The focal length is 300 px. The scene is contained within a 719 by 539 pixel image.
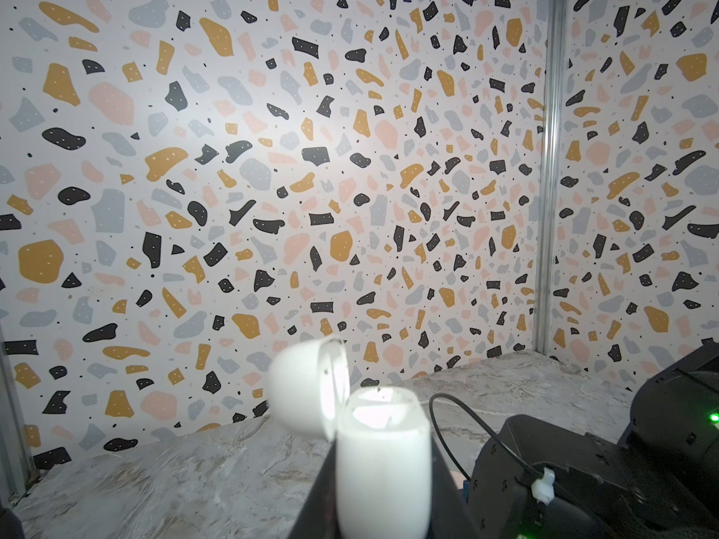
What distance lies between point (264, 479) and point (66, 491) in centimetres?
30.0

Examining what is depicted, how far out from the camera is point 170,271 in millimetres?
592

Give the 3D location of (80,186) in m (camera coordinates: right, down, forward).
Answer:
(-0.453, -0.125, 0.537)

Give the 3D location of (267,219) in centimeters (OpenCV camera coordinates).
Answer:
(-18.5, -9.3, 63.8)

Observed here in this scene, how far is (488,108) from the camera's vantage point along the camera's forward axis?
0.78 metres

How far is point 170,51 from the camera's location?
1.833 ft

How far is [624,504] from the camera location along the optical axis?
0.13 metres

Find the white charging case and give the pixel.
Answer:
(383, 457)

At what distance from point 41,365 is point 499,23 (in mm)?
1171

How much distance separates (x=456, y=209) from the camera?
78.7cm

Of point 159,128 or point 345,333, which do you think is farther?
point 345,333

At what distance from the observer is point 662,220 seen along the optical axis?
63.5 cm

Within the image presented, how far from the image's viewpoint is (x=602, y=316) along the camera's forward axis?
757 millimetres

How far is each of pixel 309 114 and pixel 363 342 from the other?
19.13 inches

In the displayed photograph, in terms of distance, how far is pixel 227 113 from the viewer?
595mm

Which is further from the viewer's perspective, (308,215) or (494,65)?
(494,65)

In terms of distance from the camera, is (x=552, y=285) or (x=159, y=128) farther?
(x=552, y=285)

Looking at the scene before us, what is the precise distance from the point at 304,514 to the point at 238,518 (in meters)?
0.46
